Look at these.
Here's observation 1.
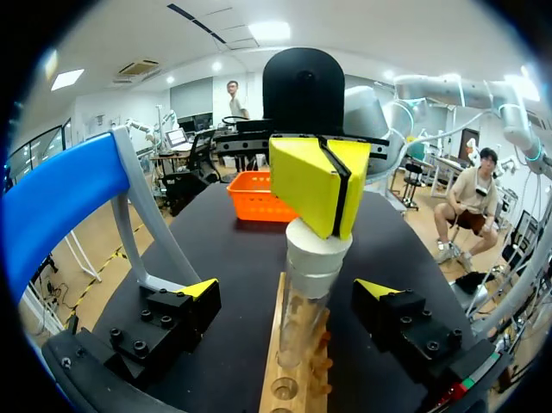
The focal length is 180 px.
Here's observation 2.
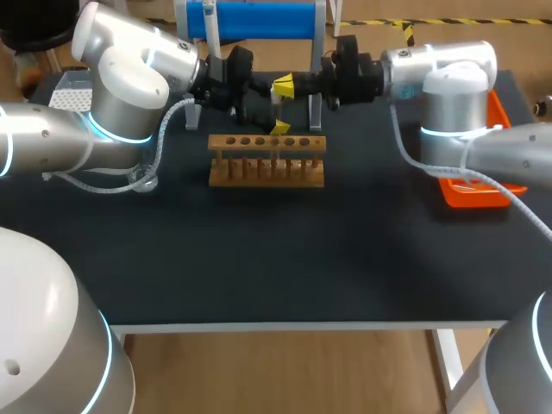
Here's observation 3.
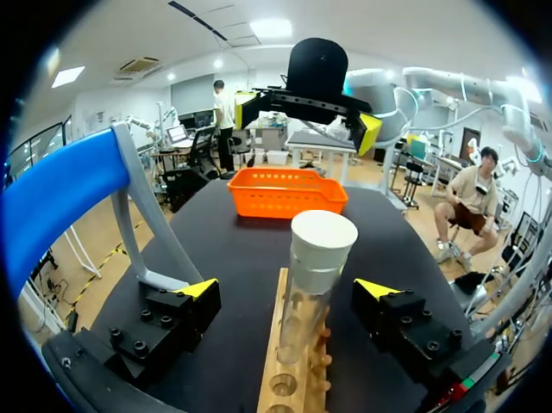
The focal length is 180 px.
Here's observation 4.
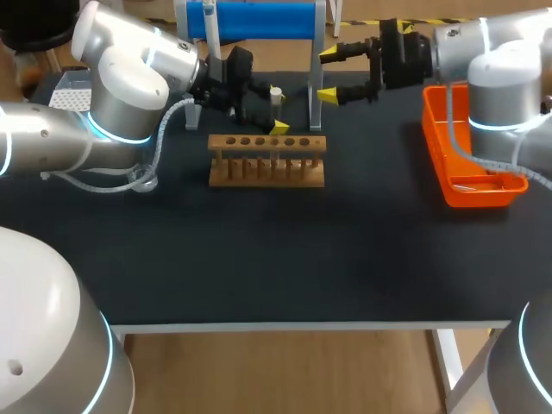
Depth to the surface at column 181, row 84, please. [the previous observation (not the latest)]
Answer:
About 4053 mm.
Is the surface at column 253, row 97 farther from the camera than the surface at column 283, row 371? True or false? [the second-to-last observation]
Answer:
True.
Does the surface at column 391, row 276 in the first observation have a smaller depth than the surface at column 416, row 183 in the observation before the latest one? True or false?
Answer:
True.
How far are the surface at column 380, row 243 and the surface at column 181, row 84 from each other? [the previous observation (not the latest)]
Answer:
About 6649 mm.
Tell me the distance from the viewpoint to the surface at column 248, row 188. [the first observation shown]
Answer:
About 551 mm.
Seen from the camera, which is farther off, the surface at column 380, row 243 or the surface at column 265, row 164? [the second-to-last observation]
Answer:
The surface at column 265, row 164.
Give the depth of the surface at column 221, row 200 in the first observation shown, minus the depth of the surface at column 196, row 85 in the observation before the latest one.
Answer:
-3542 mm.
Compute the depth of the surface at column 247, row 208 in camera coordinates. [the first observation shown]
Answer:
About 444 mm.
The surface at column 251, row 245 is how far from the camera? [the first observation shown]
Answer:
About 383 mm.
